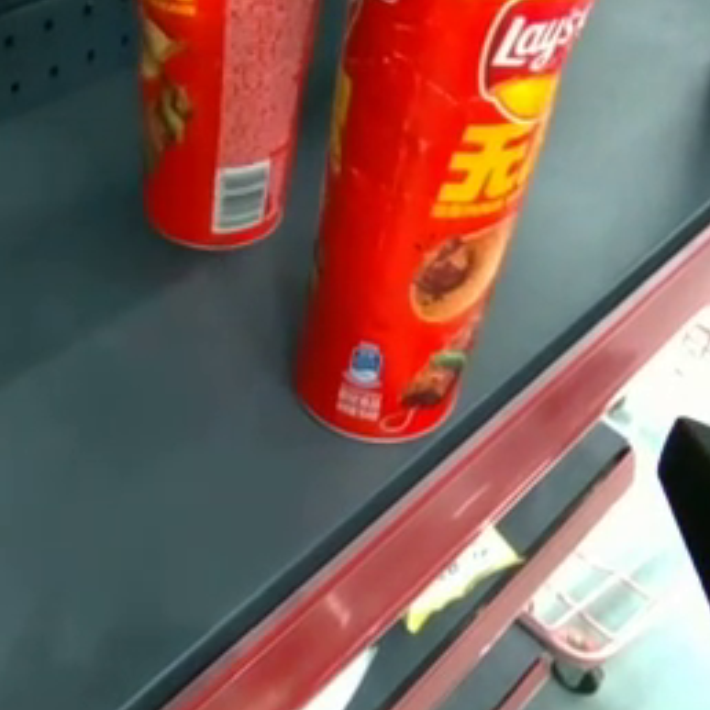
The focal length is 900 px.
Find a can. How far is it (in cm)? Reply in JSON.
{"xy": [227, 20], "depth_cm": 33.5}
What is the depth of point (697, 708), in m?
1.367
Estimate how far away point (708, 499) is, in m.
0.116
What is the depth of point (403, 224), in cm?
28.1
